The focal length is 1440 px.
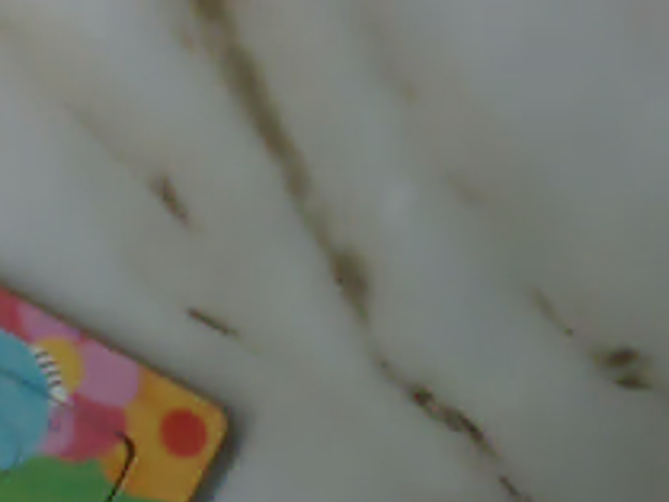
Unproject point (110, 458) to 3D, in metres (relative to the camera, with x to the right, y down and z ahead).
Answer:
(-0.042, 0.039, 0.267)

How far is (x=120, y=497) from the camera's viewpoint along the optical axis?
268 millimetres

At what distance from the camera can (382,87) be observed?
0.267 metres

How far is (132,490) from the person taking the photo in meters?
0.268

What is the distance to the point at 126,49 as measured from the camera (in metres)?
0.267

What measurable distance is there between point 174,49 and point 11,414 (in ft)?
0.244

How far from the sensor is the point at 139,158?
0.269 meters

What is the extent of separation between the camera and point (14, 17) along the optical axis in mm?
267

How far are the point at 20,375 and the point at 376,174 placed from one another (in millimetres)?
76

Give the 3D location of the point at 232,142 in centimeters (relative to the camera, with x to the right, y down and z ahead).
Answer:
(-1.9, -2.0, 26.8)

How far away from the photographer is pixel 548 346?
0.886ft

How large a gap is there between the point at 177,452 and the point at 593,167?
0.305ft

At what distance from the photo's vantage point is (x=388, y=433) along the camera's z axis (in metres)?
0.271

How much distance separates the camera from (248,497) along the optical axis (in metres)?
0.273

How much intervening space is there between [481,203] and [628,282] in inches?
1.21

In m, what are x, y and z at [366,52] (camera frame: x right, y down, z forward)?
(0.006, -0.037, 0.267)
